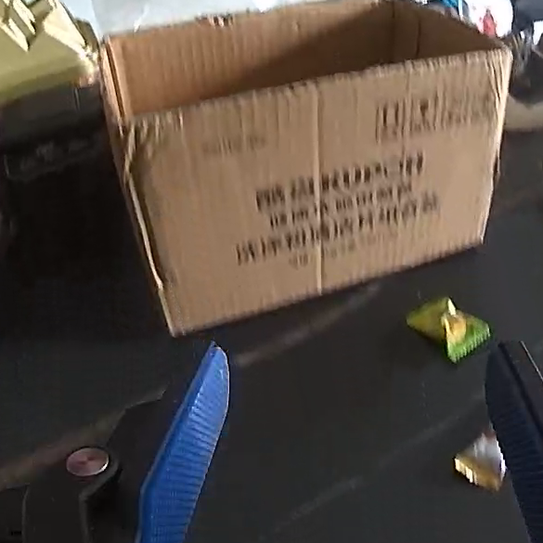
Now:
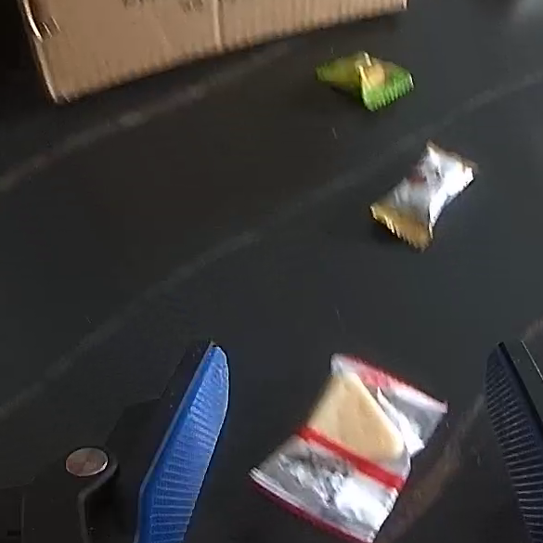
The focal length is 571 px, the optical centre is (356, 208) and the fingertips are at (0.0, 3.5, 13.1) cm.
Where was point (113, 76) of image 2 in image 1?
[226, 316]
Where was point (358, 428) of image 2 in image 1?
out of view
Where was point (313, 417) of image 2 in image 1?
out of view
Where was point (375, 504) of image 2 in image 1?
out of view
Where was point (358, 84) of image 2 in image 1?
[443, 336]
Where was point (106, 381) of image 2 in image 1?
out of view
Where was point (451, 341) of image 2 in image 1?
out of view
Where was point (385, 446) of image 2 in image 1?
out of view
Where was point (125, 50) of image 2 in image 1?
[238, 296]
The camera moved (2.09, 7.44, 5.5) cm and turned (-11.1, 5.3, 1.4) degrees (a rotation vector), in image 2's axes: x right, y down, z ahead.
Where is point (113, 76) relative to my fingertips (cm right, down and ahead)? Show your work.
Same point in image 1: (226, 316)
Lens distortion: too large to triangulate
Depth ≈ 28.5 cm
Right of the camera ≈ -13.2 cm
Down from the camera ≈ -7.2 cm
Offset = (right, down, depth) - fingertips = (-13.2, -7.2, 28.5) - (0.0, 3.5, 13.1) = (-13.2, -10.7, 15.4) cm
Between the fingers? no
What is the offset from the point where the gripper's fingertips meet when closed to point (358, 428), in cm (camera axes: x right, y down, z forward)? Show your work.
Same point in image 1: out of view, so can't triangulate
Depth ≈ 17.6 cm
Right of the camera ≈ 0.1 cm
Down from the camera ≈ 7.2 cm
Offset = (right, down, depth) - fingertips = (0.1, 7.2, 17.6) - (0.0, 3.5, 13.1) = (0.1, 3.7, 4.5) cm
Between the fingers? no
